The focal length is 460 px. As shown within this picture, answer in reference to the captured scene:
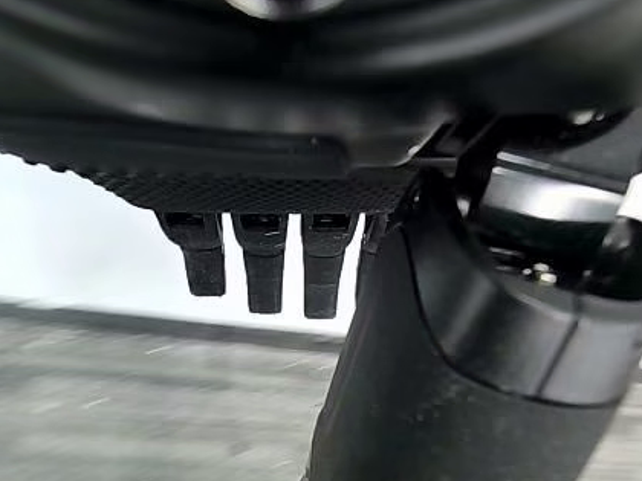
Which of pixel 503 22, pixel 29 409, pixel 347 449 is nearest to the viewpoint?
pixel 503 22

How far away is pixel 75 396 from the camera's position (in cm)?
49.1

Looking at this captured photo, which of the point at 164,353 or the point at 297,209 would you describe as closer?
the point at 297,209

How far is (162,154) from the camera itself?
63 millimetres

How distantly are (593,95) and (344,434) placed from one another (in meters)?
0.058

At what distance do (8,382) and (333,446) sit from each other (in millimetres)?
543

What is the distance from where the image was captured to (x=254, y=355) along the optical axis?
551 mm

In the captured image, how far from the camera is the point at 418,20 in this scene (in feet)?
0.164

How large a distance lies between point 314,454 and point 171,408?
0.483m

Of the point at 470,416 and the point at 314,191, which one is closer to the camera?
the point at 470,416

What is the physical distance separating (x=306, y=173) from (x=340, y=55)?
18mm

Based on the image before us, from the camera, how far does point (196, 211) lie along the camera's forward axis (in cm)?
9.7

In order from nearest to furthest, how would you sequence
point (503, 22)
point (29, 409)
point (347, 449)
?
point (503, 22) < point (347, 449) < point (29, 409)

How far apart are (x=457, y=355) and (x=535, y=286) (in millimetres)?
12

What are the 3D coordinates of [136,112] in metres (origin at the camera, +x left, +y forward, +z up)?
(0.022, 0.057, 0.015)

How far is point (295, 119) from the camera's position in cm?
5.8

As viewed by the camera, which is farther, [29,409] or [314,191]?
[29,409]

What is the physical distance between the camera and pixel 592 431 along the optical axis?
6.0 cm

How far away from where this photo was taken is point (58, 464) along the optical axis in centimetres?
46.7

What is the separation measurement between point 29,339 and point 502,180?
0.571 metres

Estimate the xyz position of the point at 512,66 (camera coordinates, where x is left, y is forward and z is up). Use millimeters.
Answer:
(-21, 53, 19)

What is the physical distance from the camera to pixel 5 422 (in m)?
0.468

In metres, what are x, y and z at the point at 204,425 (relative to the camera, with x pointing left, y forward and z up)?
(0.135, 0.512, -0.213)
